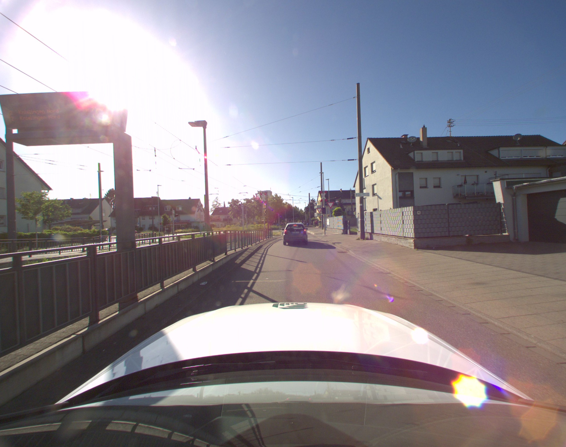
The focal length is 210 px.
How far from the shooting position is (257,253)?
10708 mm

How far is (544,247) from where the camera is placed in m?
7.80

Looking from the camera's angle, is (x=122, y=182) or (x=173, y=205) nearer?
(x=122, y=182)

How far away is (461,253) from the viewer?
7658 mm

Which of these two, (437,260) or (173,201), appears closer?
(437,260)

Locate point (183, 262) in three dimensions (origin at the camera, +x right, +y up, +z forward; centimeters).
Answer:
(-241, -92, 492)

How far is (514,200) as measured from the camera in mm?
9639

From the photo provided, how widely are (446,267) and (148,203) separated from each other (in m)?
81.3

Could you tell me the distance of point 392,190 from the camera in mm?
21946

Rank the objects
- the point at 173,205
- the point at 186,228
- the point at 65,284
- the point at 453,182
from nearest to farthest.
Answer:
the point at 65,284 → the point at 453,182 → the point at 186,228 → the point at 173,205

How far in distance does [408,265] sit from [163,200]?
79.2 meters

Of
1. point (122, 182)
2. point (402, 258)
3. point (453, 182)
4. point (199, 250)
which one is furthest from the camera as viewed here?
point (453, 182)

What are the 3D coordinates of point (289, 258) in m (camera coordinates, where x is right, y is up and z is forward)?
(0.12, -1.53, 9.04)

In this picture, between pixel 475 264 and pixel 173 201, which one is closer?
pixel 475 264

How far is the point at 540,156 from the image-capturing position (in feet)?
77.1

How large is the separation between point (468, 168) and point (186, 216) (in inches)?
2665

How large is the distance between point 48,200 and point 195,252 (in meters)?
19.8

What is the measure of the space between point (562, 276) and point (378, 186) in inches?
849

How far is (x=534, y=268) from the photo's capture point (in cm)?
519

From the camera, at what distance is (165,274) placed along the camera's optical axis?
426 centimetres

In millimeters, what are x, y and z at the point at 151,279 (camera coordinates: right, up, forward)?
(-2415, -1015, 3784)

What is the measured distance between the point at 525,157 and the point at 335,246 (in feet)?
87.4

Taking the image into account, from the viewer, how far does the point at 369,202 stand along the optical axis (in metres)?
27.0
